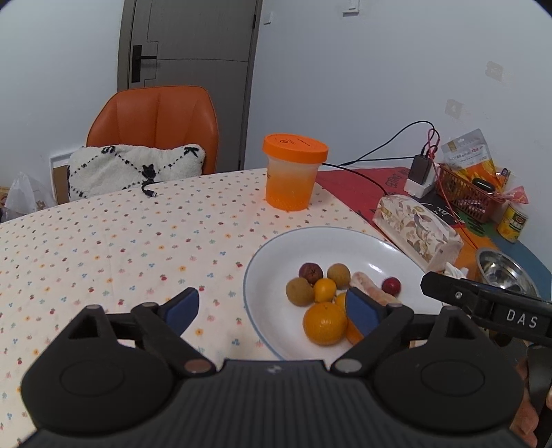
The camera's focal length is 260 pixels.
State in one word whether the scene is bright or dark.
Bright
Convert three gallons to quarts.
12 quarts
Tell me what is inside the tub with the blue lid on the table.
The tub's lid is orange, not blue, and its contents can't be made out.
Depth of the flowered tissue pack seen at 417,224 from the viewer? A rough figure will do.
32 cm
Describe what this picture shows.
A black gripper reaches over a speckled white table holding a white bowl of fruit, an orange-lidded tub and some clutter, with an orange-brown chair and a grey door behind.
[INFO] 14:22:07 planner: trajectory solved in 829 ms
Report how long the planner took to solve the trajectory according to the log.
829 ms
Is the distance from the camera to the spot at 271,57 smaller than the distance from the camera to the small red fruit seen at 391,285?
no
